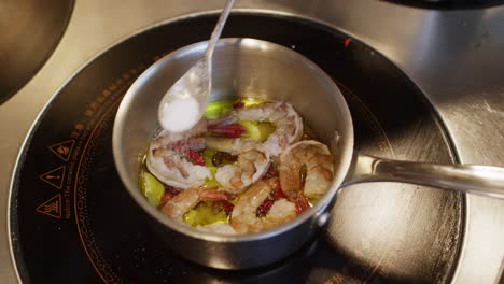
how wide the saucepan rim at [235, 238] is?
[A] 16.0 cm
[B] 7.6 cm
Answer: [A]
